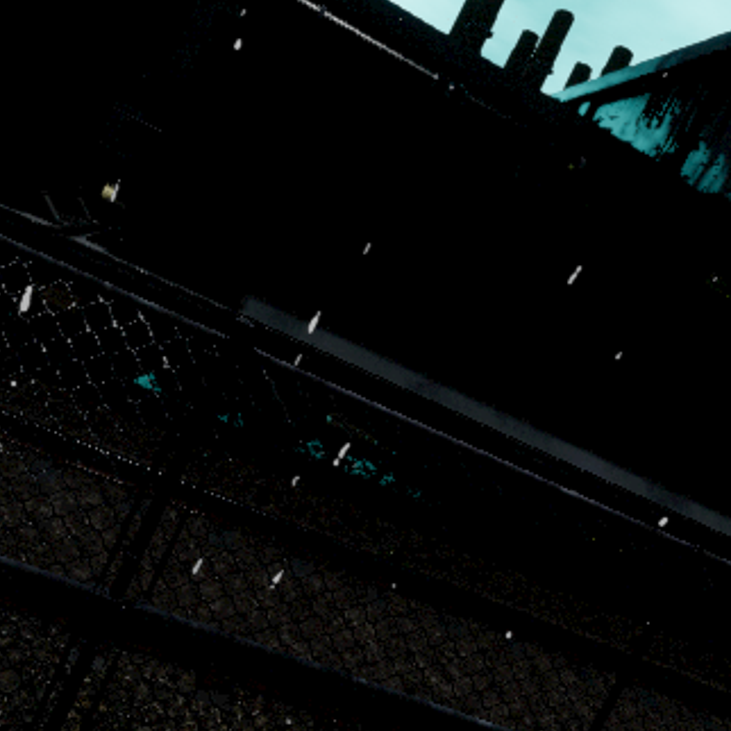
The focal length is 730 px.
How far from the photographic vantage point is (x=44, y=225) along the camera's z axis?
23.3 feet

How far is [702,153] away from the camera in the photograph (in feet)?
85.5

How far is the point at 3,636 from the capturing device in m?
3.61

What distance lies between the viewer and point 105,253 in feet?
23.9

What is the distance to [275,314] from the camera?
777 cm

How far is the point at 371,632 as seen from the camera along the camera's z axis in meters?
5.59

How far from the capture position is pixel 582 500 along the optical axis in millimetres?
2876

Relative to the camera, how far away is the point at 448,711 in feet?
9.77
